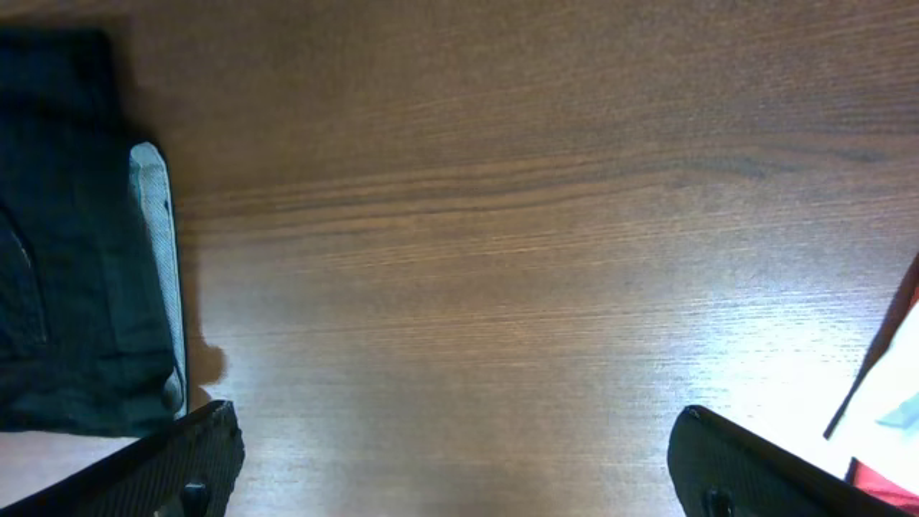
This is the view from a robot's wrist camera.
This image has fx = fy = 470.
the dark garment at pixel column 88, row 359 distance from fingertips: 38 cm.
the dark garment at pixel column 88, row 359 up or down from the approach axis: Down.
